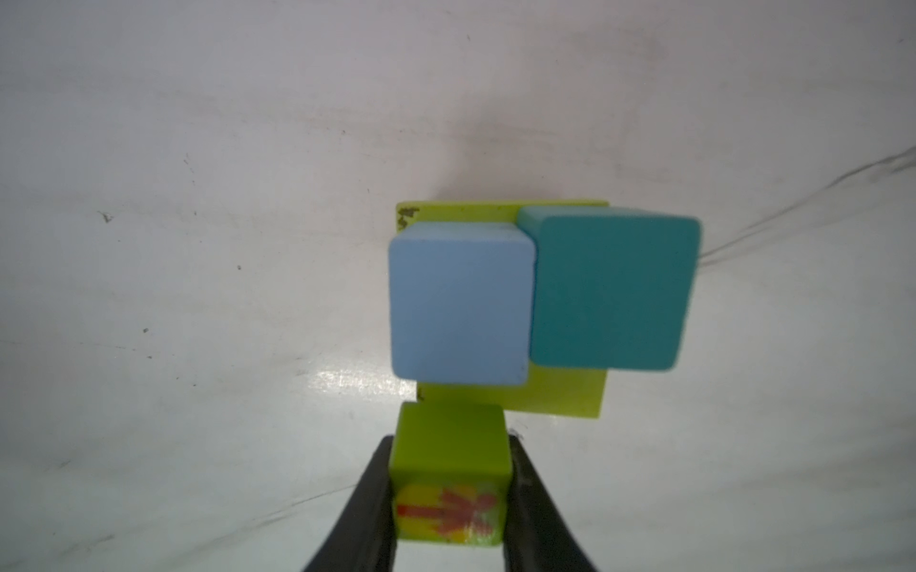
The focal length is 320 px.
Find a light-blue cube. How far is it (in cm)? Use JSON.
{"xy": [459, 267], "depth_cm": 6.4}
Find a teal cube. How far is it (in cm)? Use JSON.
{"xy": [615, 269], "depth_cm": 6.1}
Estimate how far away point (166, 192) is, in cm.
14.2
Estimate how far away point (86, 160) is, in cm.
14.0
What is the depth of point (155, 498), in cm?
18.6
